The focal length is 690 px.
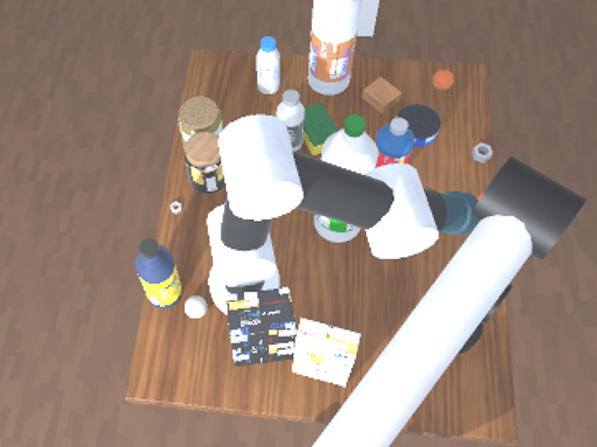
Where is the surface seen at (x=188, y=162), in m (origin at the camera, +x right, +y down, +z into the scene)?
(-0.202, -0.113, 1.258)

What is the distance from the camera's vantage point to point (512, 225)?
66.6 cm

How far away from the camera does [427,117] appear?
1389mm

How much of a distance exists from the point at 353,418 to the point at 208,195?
756 millimetres

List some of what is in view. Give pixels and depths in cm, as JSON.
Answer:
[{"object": "bottle", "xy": [333, 28], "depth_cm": 128.2}, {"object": "box", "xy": [261, 325], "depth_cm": 104.6}, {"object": "jar", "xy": [198, 117], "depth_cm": 128.9}, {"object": "can", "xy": [421, 122], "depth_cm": 138.3}]

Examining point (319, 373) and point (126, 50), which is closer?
point (319, 373)

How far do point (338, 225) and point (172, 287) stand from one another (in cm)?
31.2

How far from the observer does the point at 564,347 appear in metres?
2.18

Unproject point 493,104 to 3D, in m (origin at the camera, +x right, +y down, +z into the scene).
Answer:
(0.705, -0.434, 2.602)

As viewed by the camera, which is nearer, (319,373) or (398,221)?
(398,221)

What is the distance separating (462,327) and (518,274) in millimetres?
1722

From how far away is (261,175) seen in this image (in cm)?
84.6

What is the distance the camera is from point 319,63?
4.521ft

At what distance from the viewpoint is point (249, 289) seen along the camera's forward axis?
1.17 meters

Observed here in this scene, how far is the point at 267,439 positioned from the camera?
79.24 inches

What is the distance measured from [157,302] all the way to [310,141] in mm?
433

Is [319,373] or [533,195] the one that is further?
[319,373]

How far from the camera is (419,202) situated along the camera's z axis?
0.97 meters
